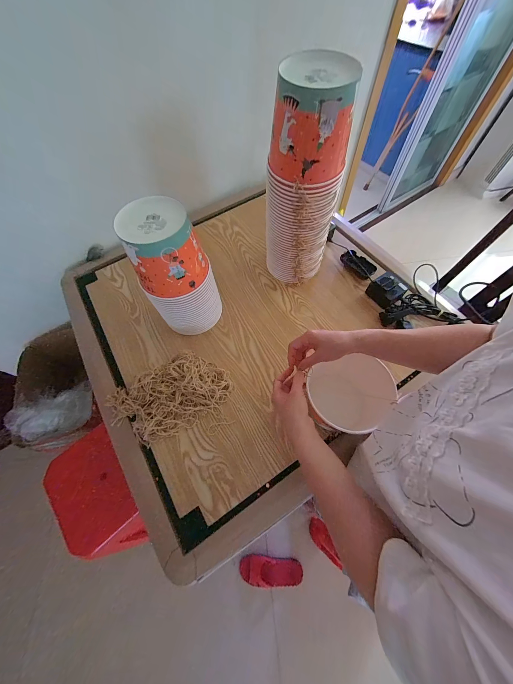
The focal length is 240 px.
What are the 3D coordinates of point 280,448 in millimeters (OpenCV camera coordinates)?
(54, 236, 528)

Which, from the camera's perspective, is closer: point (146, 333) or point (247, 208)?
point (146, 333)

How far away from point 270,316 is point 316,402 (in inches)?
10.51

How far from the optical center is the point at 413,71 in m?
1.63

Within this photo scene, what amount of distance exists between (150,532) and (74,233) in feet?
3.80

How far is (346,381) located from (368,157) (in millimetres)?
2555

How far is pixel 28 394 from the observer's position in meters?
0.84

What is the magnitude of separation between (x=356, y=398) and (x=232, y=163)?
3.042ft

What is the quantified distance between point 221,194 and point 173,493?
1033mm

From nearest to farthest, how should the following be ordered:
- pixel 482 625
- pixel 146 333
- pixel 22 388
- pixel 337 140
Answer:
pixel 482 625 → pixel 337 140 → pixel 146 333 → pixel 22 388

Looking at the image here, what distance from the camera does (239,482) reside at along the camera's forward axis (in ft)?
1.65

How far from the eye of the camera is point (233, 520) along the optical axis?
47.5 cm

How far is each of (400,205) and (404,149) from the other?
1.242 feet

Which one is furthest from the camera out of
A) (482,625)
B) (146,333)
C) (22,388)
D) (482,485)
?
(22,388)

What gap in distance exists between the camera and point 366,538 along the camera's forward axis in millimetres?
313

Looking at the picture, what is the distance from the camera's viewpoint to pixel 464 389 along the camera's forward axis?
0.903ft

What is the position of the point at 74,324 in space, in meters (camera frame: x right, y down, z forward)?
(-0.537, -0.052, 0.706)

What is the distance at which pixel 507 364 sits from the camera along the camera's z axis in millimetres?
248

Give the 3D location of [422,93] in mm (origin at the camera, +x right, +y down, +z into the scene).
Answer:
(1108, -1655, 1593)

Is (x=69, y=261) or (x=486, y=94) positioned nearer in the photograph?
(x=69, y=261)

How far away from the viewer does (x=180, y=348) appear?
2.084 feet

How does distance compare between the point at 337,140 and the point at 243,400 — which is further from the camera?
the point at 243,400

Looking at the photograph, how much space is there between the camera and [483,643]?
0.14m
